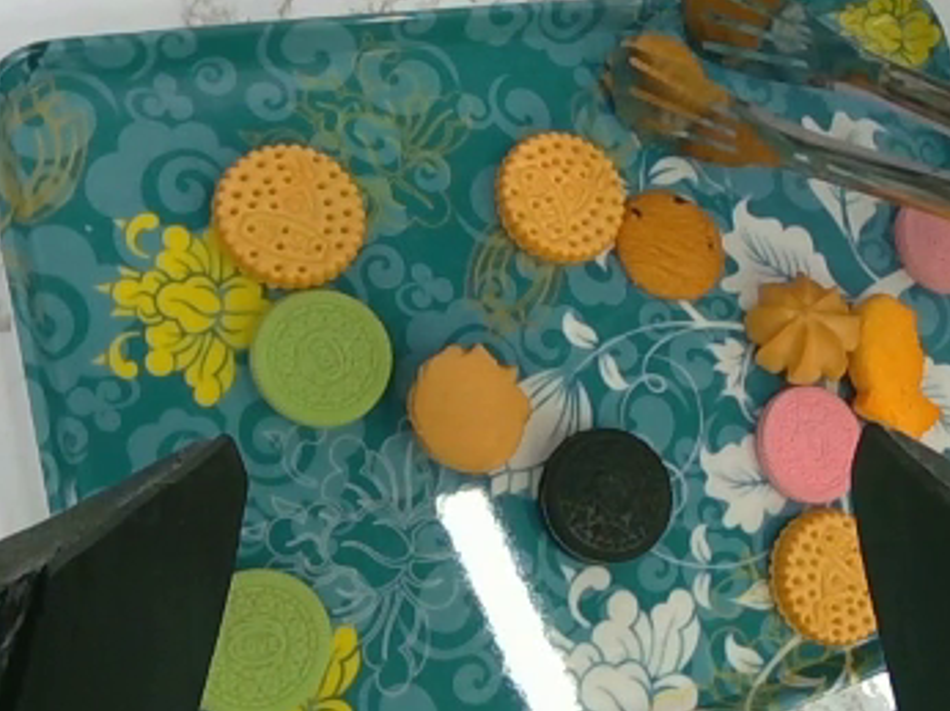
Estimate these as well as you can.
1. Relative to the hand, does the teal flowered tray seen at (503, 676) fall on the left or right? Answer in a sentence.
That's left.
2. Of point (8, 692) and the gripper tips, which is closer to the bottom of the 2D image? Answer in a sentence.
Point (8, 692) is closer to the bottom edge than the gripper tips.
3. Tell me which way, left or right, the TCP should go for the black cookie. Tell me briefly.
From what I can see, right.
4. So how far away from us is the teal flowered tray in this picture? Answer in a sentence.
Its depth is about 0.347 metres.
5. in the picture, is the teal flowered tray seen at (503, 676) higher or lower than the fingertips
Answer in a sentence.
The teal flowered tray seen at (503, 676) is lower in the picture.
